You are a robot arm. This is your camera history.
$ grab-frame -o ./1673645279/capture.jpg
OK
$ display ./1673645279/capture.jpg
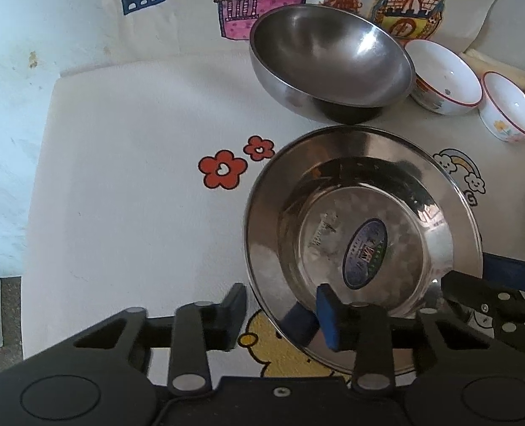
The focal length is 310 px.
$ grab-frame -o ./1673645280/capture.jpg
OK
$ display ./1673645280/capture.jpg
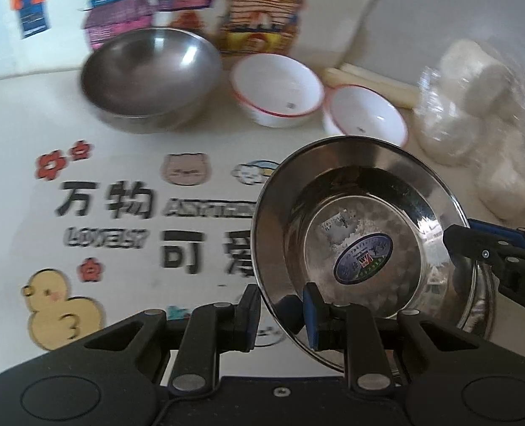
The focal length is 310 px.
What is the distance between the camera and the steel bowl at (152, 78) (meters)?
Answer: Around 0.266 metres
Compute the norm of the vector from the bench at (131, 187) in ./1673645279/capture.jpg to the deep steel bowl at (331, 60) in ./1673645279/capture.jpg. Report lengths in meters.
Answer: Around 0.184 metres
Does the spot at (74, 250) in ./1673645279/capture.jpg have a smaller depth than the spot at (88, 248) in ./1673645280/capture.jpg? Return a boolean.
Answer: True
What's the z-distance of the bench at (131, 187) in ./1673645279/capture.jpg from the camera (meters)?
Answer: Around 0.202 metres
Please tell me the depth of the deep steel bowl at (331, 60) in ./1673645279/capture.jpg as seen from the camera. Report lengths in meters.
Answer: Around 0.234 metres
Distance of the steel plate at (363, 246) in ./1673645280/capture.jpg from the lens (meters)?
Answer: Around 0.195 metres
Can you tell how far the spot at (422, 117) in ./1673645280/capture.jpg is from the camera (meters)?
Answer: Around 0.306 metres
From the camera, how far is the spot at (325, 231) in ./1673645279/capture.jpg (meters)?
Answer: Around 0.200 metres
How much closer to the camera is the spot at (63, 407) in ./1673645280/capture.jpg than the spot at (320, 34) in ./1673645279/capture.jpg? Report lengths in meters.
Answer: 0.182 metres
